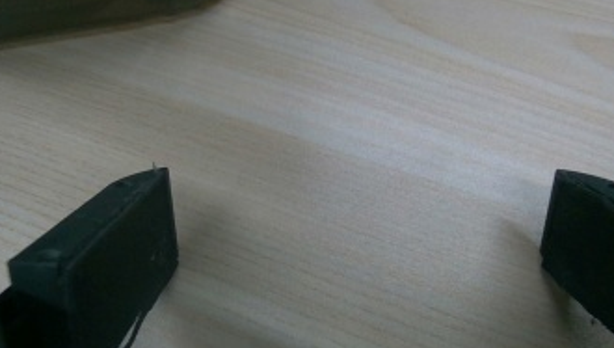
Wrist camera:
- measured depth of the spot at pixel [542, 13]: 13 cm
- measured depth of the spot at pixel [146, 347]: 9 cm
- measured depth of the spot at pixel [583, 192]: 7 cm
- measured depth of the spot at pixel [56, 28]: 14 cm
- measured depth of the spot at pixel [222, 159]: 11 cm
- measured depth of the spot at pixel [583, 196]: 7 cm
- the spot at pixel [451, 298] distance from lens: 10 cm
